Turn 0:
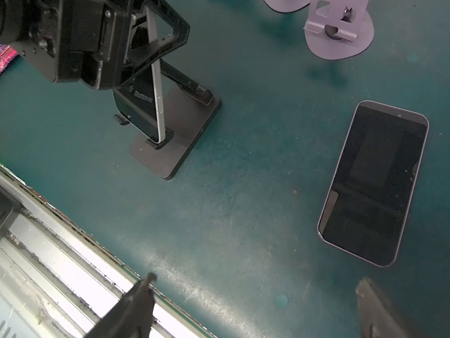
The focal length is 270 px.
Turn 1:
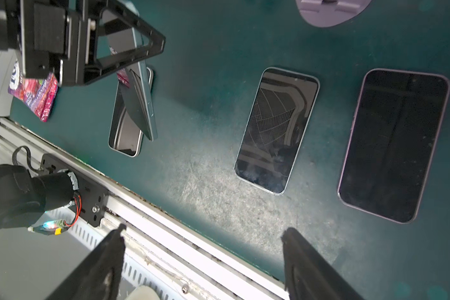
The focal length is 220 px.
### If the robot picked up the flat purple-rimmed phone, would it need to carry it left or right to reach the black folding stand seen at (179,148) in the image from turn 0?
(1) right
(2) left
2

